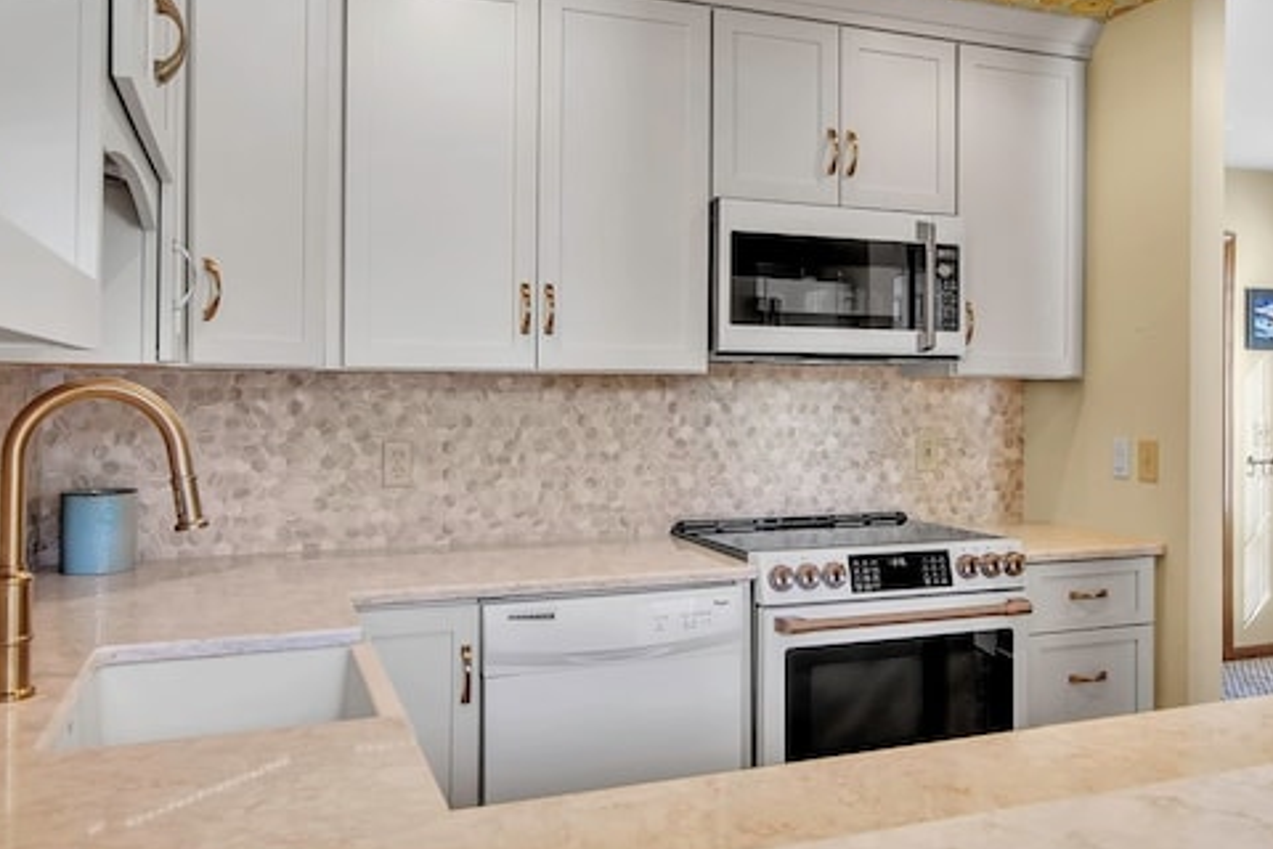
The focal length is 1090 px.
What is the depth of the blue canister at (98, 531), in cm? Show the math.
Edges: (98, 488), (98, 575)
Actual size ≈ 19.1 cm
Size in pixels = 575 − 488 = 87 px
Depth = focal length × actual size / size in pixels = 1090 × 19.1 / 87 = 239.3 cm
